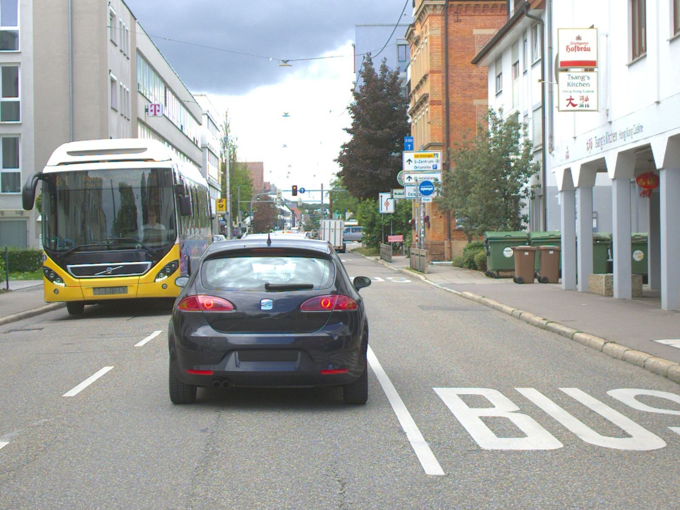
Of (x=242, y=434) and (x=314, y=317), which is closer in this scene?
(x=242, y=434)

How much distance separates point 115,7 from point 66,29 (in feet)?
7.41

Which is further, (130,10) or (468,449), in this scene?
(130,10)

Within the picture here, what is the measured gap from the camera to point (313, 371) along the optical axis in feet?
38.9

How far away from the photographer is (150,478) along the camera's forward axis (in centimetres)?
910

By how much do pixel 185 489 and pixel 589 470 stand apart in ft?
8.78

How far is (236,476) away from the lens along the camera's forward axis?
907 cm

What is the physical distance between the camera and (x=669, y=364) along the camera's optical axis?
15936 millimetres

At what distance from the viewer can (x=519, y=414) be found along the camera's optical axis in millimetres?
12419

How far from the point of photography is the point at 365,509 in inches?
324

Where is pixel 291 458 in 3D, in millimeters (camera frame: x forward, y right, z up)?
(9885, -330, -1361)

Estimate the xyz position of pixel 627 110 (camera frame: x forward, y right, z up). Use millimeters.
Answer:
(29443, 5764, 2887)

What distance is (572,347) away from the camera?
1958 cm

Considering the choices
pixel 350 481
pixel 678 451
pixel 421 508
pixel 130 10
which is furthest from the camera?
pixel 130 10

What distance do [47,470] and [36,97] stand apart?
48953mm

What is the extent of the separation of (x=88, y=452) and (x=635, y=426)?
4372 millimetres

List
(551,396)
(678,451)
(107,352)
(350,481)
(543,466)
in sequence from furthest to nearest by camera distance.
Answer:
(107,352) → (551,396) → (678,451) → (543,466) → (350,481)

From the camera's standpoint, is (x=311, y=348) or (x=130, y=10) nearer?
(x=311, y=348)

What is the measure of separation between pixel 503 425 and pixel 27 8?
2022 inches

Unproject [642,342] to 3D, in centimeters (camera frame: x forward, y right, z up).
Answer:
(1869, 385, -111)

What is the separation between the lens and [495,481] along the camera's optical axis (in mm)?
9090

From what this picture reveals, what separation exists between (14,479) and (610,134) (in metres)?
23.6

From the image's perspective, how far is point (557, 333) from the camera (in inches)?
878
